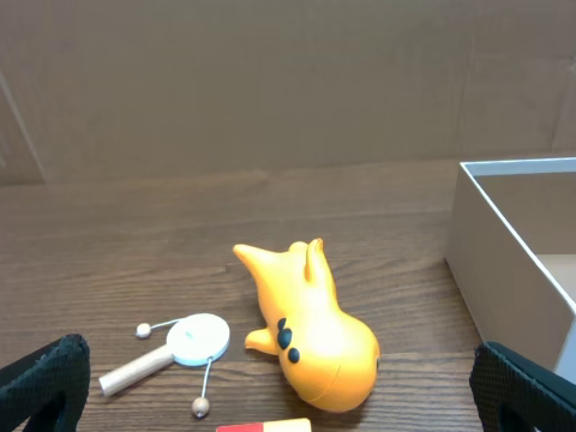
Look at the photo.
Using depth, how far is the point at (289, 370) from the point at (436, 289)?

about 0.179 metres

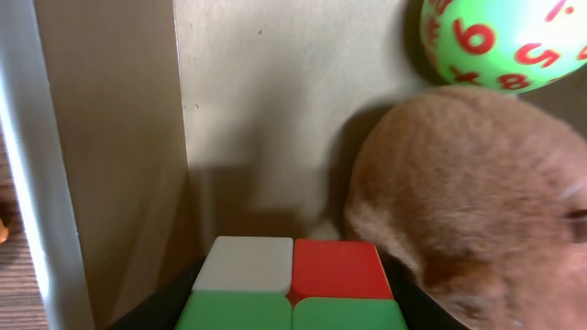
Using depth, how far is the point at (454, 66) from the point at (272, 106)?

about 0.085 metres

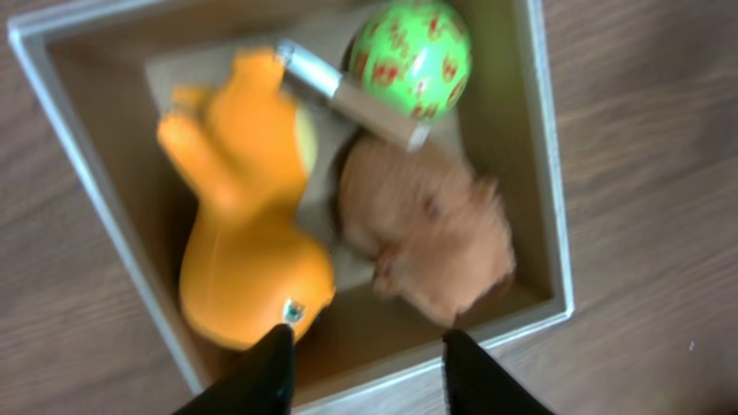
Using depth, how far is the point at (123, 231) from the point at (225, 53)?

about 0.125 metres

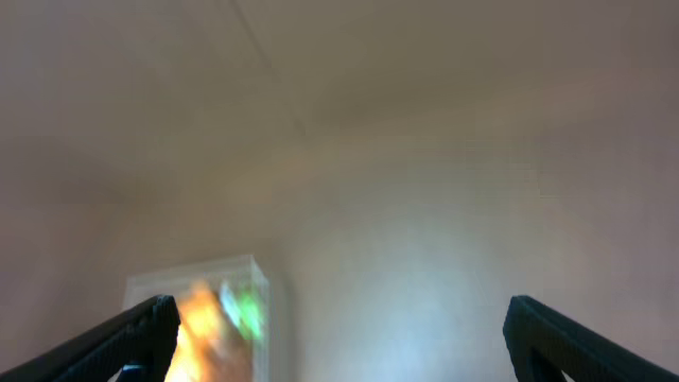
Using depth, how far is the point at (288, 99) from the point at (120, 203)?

about 0.444 metres

